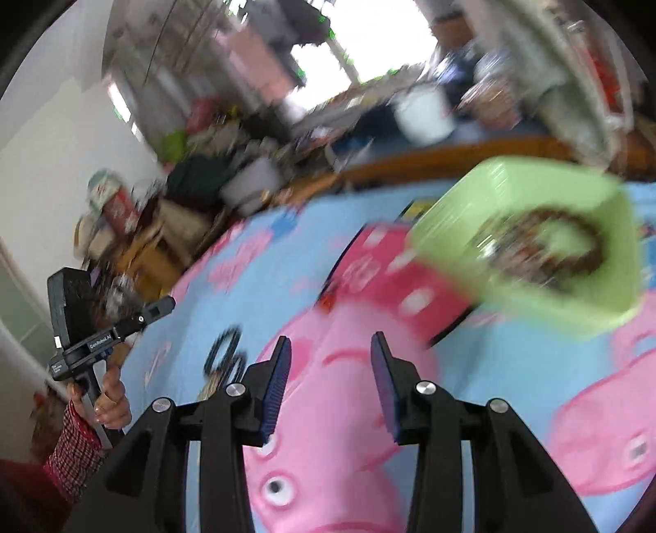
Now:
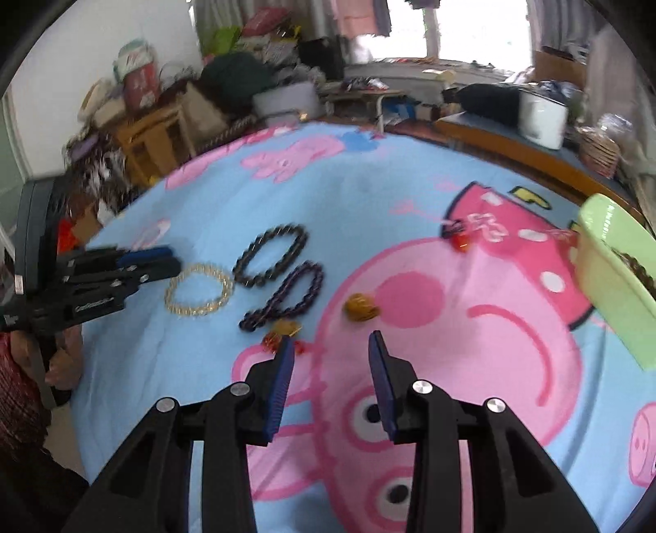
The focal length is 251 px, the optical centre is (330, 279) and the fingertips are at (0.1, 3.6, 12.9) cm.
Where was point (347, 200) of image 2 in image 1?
[265, 292]
